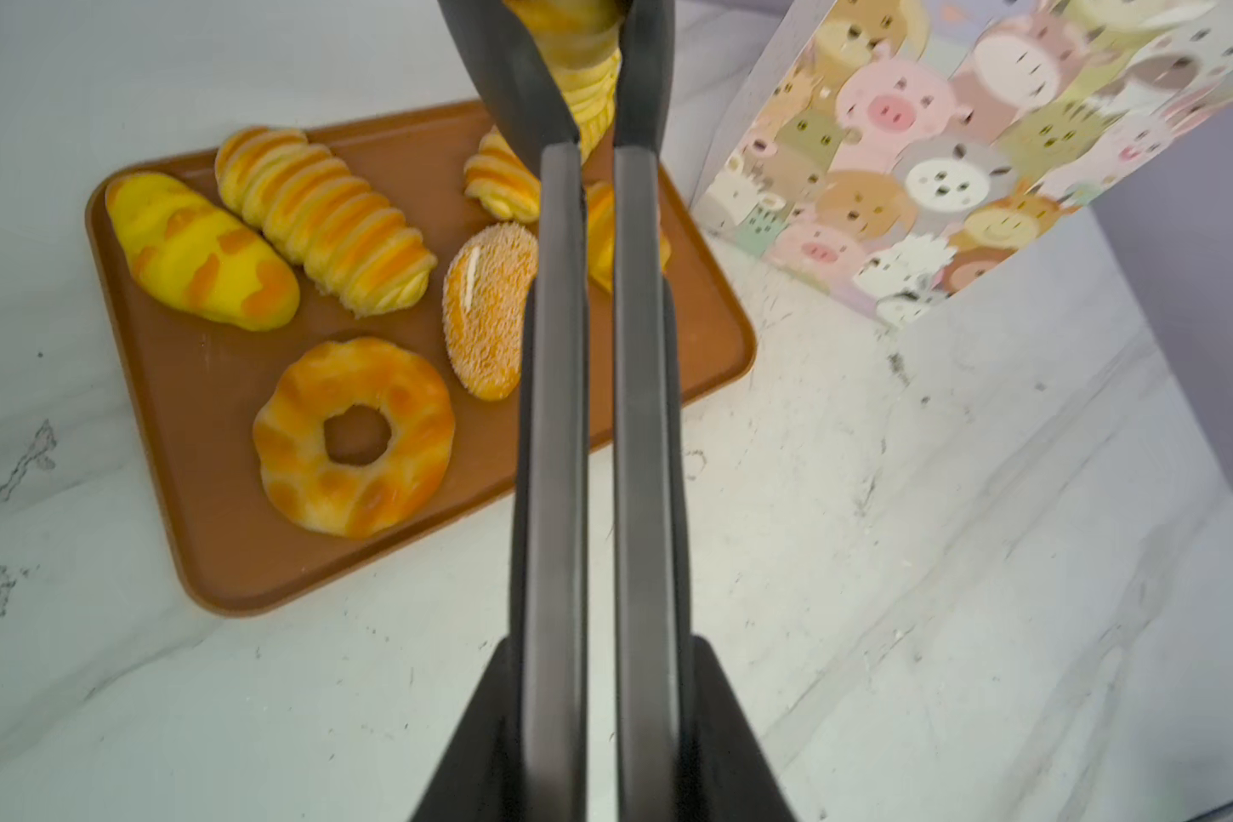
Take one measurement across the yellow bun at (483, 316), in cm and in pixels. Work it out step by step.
Real span ~ 10.0 cm
Opposite edges: (471, 392), (498, 223)
Apparent span = sqrt((498 - 471)**2 + (392 - 223)**2) = 171 px
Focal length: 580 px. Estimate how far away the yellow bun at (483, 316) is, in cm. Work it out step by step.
Depth = focal length * real span / apparent span = 580 * 10.0 / 171 = 33.9 cm
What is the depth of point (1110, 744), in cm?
40.4
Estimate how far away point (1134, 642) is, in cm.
44.3
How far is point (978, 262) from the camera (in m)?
0.40
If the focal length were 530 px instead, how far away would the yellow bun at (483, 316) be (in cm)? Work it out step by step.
Depth = focal length * real span / apparent span = 530 * 10.0 / 171 = 31.0 cm
